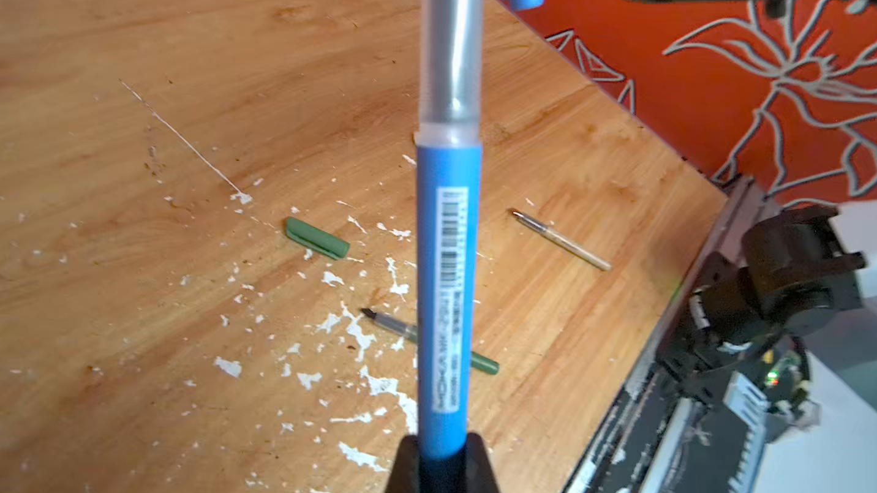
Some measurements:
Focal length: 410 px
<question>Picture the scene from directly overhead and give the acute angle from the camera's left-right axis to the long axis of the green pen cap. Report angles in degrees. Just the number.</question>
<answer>18</answer>
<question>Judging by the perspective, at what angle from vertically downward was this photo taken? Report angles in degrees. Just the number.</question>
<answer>36</answer>
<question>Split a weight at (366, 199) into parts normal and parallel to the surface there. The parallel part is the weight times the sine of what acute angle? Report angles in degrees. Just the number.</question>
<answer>0</answer>
